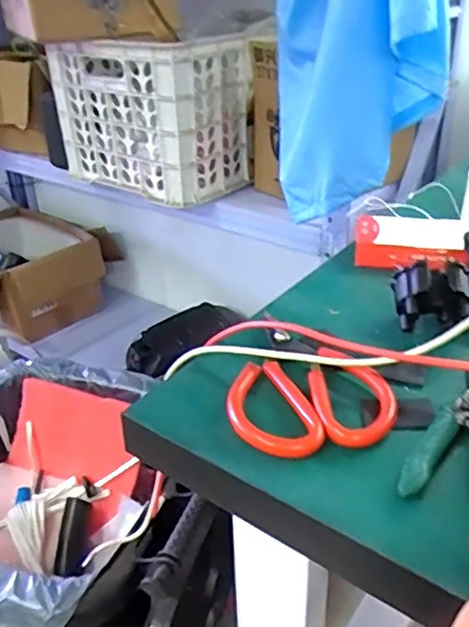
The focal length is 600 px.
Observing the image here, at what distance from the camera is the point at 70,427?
0.959 m

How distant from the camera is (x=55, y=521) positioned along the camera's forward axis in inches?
34.17

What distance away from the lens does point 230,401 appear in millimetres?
433

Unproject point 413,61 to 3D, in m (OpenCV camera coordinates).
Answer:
(0.214, -0.300, 0.712)

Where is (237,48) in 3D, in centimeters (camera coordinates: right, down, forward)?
(0.5, -46.4, 104.6)

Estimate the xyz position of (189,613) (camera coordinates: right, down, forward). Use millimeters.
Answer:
(-51, 341, 692)

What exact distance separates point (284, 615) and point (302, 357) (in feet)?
1.536

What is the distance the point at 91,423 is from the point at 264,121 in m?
0.612

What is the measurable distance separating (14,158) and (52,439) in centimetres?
81.1

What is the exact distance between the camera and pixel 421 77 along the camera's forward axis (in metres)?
0.719

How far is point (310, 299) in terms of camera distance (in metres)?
0.588

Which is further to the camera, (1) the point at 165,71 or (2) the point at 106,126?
(2) the point at 106,126

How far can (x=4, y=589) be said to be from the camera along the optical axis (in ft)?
2.183

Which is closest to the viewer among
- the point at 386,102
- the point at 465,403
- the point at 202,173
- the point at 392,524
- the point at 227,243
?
the point at 392,524

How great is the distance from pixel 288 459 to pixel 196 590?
38.2 cm

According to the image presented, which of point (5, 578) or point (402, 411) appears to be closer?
point (402, 411)

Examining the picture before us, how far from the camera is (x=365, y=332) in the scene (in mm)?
533

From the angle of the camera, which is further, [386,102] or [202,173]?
[202,173]

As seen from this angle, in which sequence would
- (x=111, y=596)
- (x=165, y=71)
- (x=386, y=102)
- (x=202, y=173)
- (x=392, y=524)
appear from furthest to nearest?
1. (x=202, y=173)
2. (x=165, y=71)
3. (x=386, y=102)
4. (x=111, y=596)
5. (x=392, y=524)

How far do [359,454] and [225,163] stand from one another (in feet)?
2.733

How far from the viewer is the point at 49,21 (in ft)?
3.360

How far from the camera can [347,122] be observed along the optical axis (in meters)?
0.763

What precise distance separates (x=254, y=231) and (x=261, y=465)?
2.925 feet
